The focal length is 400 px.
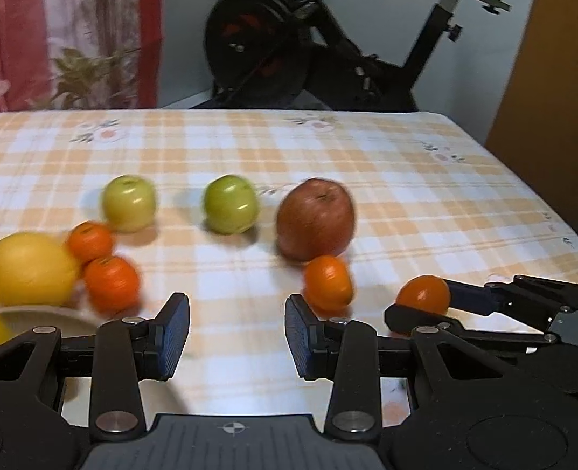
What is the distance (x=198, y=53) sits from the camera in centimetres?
152.5

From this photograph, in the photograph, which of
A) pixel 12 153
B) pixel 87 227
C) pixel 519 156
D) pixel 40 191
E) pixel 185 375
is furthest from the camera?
pixel 519 156

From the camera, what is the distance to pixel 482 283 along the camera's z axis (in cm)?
33.8

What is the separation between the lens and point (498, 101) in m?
1.246

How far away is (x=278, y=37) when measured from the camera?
124.8cm

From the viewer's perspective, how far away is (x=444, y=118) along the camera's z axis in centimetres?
63.8

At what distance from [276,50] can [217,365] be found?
1.269 m

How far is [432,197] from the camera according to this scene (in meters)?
0.430

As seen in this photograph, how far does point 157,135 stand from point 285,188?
0.168m

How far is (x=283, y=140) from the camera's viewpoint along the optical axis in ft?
1.543

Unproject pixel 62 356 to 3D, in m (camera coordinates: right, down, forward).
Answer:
(-0.055, 0.031, 0.085)

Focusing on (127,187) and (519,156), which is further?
(519,156)

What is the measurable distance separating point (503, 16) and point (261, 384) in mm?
1394

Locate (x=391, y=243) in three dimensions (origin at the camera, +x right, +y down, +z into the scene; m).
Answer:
(0.093, 0.008, 0.360)

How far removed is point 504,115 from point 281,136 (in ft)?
1.917

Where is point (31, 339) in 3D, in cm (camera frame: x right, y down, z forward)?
(-6.1, 2.7, 8.1)

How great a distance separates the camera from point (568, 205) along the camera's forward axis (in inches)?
29.80

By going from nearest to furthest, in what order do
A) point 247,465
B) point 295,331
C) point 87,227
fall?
1. point 247,465
2. point 295,331
3. point 87,227

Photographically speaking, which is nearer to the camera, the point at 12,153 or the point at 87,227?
the point at 87,227

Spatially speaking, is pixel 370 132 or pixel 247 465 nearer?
pixel 247 465

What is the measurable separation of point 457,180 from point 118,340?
46.8cm

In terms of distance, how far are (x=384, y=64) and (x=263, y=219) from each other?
3.183 feet

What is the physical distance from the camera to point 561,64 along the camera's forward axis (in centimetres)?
63.5
